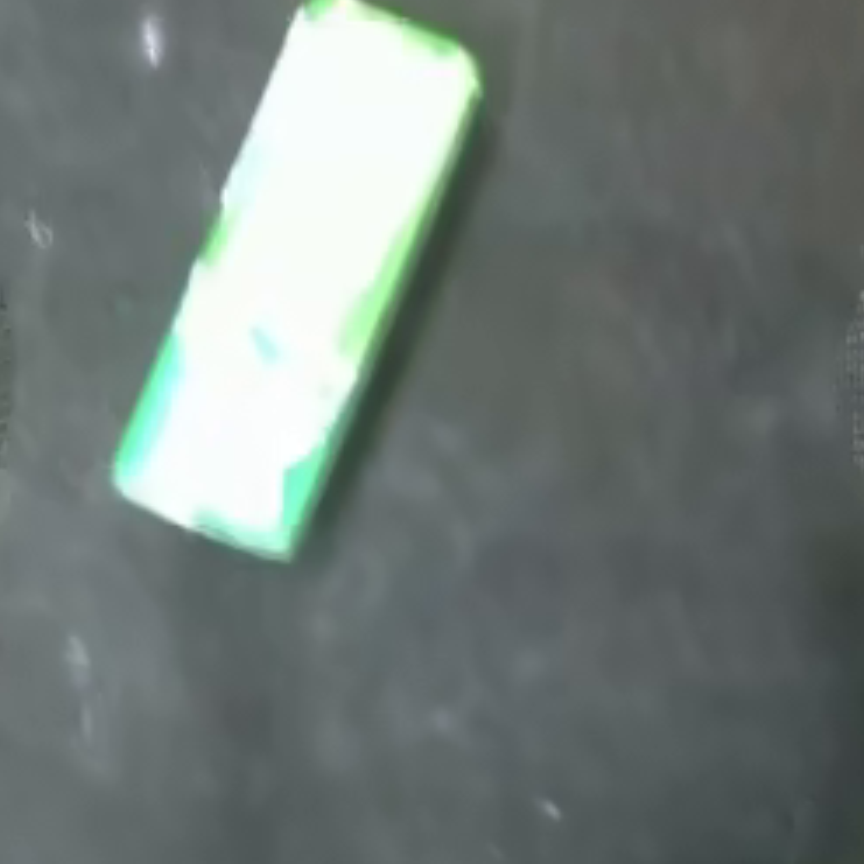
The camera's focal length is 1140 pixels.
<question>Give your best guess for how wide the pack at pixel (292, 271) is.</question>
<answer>roughly 3.2 centimetres</answer>
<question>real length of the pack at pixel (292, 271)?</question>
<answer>roughly 8.4 centimetres</answer>
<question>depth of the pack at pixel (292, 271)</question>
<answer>roughly 17.3 centimetres</answer>
